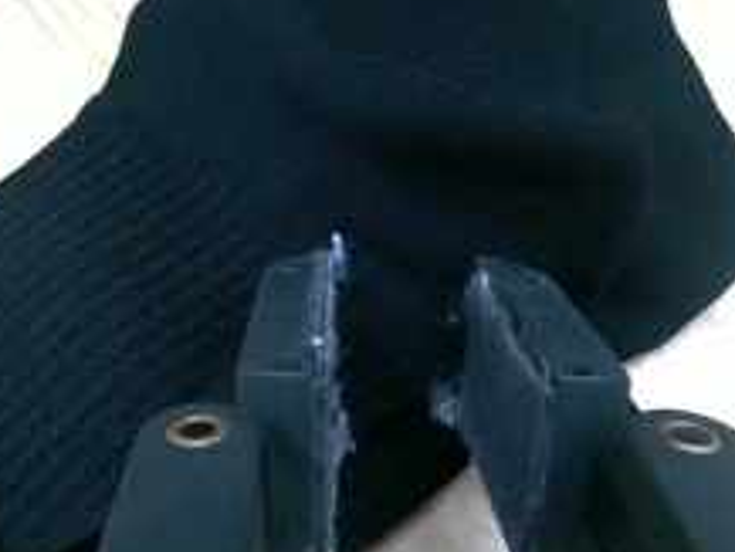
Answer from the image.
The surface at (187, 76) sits 13.2 cm from the camera.
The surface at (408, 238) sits 11.0 cm from the camera.
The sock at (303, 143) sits 12.1 cm from the camera.
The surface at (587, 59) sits 13.2 cm from the camera.
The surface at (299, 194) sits 11.6 cm from the camera.
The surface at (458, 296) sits 10.4 cm from the camera.
